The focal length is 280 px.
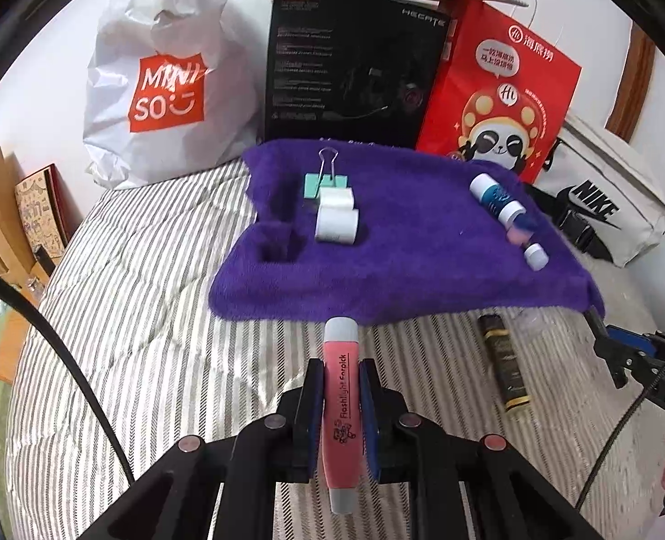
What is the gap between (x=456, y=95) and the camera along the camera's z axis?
11.21 inches

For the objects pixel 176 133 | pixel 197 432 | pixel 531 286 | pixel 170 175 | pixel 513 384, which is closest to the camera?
pixel 197 432

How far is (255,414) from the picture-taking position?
0.454ft

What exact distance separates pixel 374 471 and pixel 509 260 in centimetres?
26.6

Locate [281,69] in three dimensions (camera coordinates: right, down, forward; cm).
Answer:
(-6.1, -24.0, 26.6)

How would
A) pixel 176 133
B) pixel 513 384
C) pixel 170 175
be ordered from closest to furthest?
pixel 513 384 → pixel 176 133 → pixel 170 175

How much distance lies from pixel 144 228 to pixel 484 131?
0.433 meters

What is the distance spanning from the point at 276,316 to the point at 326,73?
0.286 m

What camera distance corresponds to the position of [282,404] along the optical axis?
88 mm

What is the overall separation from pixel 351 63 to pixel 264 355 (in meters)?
0.325

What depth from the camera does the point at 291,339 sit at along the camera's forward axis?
17.5 centimetres

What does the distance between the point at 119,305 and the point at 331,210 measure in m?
0.188

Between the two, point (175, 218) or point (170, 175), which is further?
point (170, 175)

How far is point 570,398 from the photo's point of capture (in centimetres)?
15.3

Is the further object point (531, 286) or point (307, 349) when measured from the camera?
point (531, 286)

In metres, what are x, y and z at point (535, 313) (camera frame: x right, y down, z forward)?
(0.193, 0.037, 0.212)

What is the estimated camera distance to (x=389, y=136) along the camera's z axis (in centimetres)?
34.6

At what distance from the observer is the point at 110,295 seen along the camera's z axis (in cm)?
17.8

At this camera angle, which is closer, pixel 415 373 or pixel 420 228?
pixel 415 373

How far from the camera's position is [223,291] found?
17.5 centimetres

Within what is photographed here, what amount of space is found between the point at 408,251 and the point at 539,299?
0.138m

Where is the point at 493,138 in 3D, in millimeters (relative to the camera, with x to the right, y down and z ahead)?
(227, -194, 320)

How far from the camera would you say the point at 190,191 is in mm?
279
